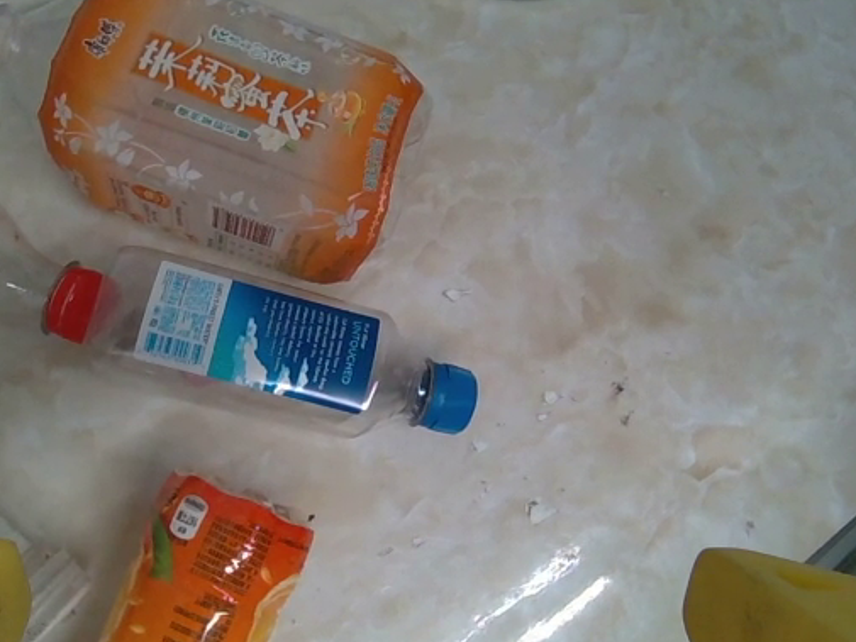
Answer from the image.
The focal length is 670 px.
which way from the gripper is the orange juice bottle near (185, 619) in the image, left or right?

left

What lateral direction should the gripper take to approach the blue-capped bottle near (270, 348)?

left

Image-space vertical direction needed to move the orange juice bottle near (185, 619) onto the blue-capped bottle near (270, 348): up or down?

up

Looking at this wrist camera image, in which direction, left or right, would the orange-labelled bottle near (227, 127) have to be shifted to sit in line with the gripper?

right

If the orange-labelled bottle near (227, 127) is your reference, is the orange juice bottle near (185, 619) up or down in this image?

down

